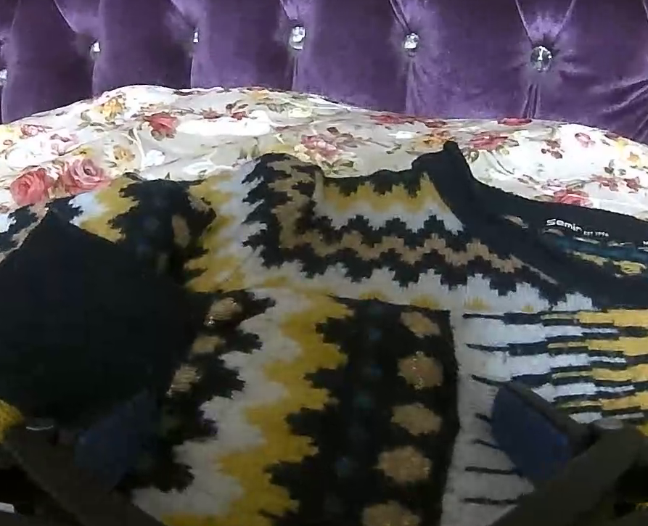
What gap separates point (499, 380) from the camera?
14.0 cm

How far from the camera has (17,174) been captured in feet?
0.97

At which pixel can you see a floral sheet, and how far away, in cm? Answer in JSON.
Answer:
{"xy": [178, 130], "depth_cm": 32.5}

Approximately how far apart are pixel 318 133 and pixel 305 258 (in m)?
0.13

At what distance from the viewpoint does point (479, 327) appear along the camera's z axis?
0.527ft

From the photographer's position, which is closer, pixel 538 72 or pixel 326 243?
pixel 326 243

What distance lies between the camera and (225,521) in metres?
0.10

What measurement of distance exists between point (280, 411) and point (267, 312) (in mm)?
40

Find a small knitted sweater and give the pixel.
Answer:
[383,303]

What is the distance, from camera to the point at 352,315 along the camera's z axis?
0.16m

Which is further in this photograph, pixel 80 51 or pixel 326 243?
pixel 80 51

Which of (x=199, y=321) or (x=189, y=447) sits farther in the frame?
(x=199, y=321)

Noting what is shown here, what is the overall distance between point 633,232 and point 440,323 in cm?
12.3

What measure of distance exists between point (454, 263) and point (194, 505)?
0.13 metres

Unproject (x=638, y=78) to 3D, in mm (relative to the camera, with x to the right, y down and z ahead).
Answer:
(221, -131, 320)

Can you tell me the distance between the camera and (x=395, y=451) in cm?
12.1

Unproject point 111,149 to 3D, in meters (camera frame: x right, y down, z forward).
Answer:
(-0.119, -0.064, 0.282)

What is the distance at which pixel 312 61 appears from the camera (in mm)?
410

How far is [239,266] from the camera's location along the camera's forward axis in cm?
19.1
